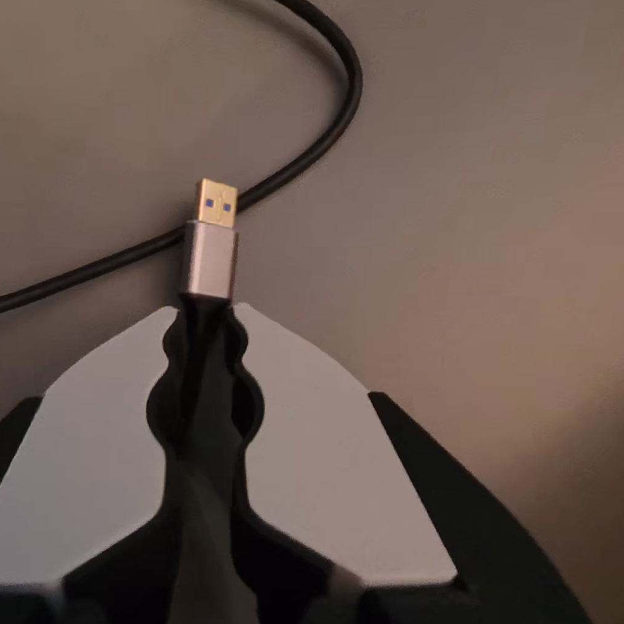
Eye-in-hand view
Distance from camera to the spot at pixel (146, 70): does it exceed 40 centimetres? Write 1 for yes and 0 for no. 0
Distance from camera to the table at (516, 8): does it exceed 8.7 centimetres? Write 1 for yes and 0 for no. 1
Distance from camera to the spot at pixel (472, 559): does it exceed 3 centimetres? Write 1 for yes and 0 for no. 1
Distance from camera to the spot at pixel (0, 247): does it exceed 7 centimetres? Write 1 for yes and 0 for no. 1
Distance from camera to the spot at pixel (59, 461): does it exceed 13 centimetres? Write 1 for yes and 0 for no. 0
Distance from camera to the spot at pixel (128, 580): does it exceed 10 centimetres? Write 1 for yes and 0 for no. 0
